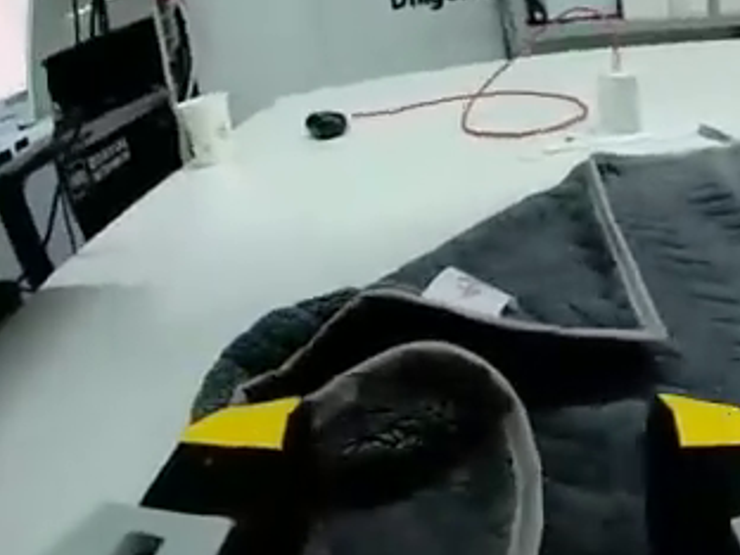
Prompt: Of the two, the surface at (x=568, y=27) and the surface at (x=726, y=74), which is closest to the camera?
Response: surface at (x=726, y=74)

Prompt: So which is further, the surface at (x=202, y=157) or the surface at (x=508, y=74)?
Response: surface at (x=508, y=74)

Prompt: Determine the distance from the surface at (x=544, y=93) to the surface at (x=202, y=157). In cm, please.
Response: 45.2

